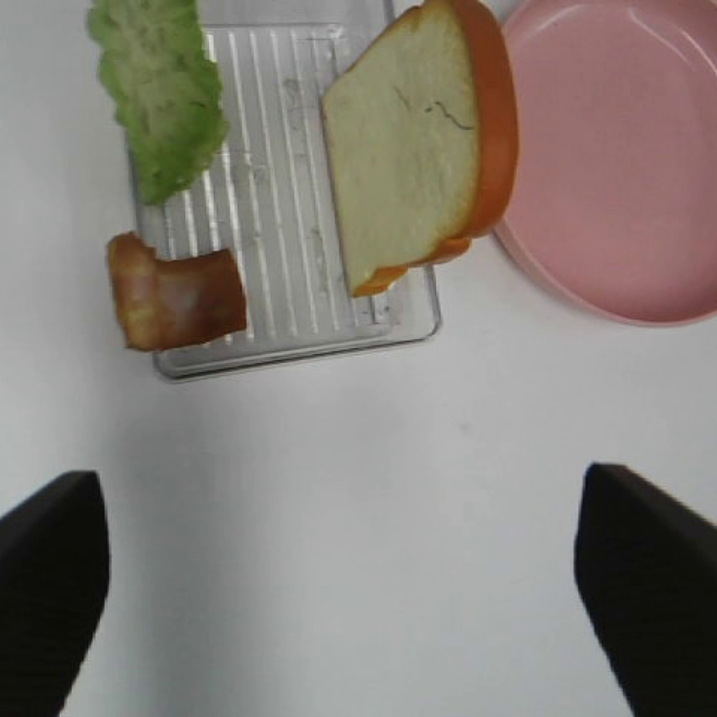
Horizontally in the photo, is the path from the plate at x=653, y=202 to the lettuce at x=156, y=73 to the right or to the left?

Left.

Tell me if the lettuce at x=156, y=73 is up or down from the plate at x=653, y=202 in this photo.

Up.

So if the arm pushes the gripper 600 mm forward, do the fingertips end up past the plate at x=653, y=202 or not?

Yep.

